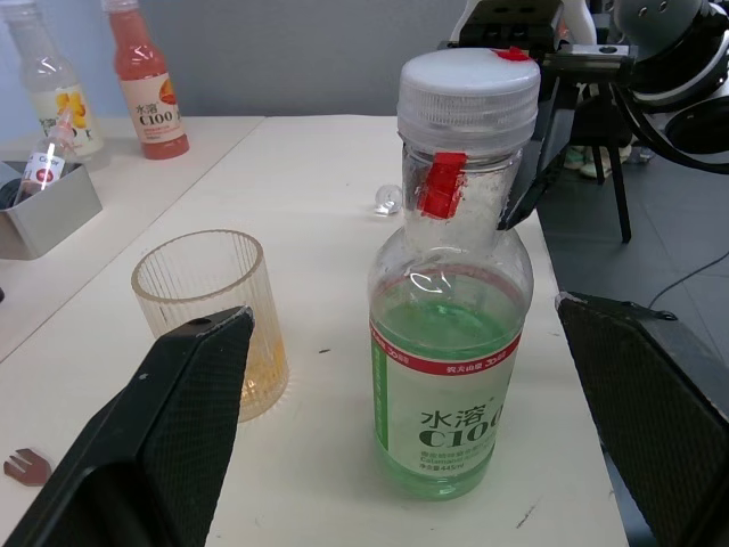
Question: Roughly how much farther back than the point at <604, 429> is the point at <124, 80>? (in cm)
Answer: around 46.8 cm

Question: I'd like the distance from the camera to the point at <673, 513>. (in cm)
Answer: around 6.5 cm

Question: What distance is the point at <79, 212> from the camera at? (in cm)
Answer: around 45.9 cm

Question: How far does the point at <696, 426> lie from the point of view of this shot? (in cm)
Answer: around 6.0 cm

Question: Do you think the point at <669, 124> or the point at <509, 499> is closer to the camera?
Answer: the point at <509, 499>

